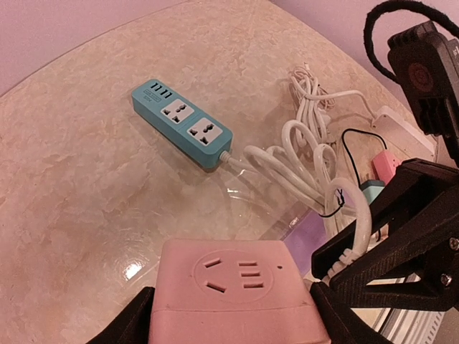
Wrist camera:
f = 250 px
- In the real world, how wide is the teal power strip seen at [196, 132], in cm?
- I'd estimate 5.9 cm.
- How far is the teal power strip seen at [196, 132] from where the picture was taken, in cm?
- It's roughly 31.8 cm from the lens.
